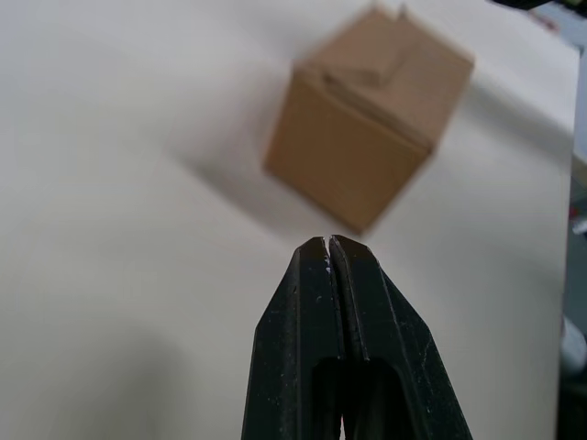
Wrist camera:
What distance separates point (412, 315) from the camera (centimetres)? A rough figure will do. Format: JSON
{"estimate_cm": 6}
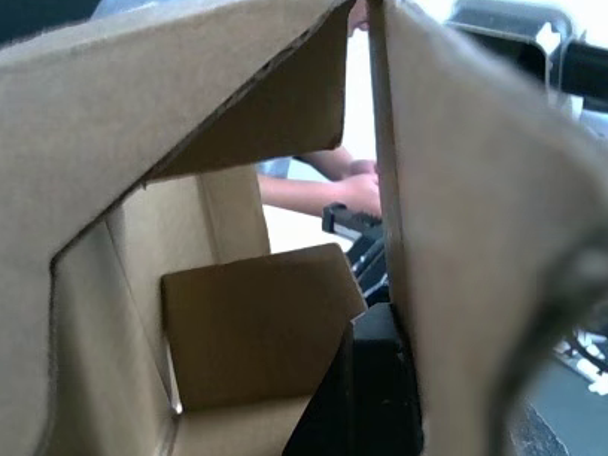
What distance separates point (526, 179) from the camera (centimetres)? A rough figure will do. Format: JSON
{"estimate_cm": 5}
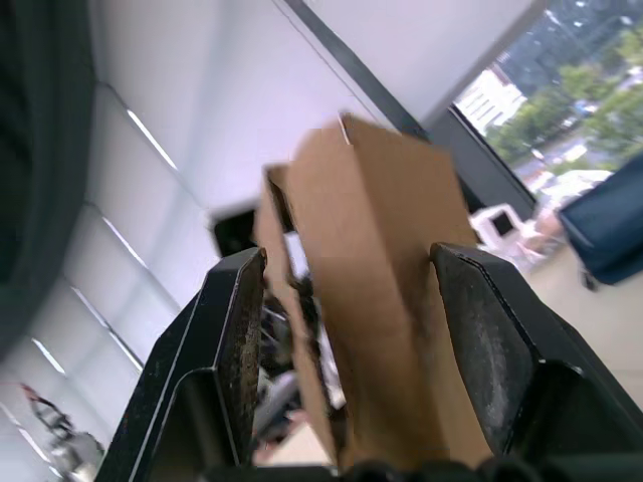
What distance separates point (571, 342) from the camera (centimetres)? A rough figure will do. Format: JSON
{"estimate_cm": 6}
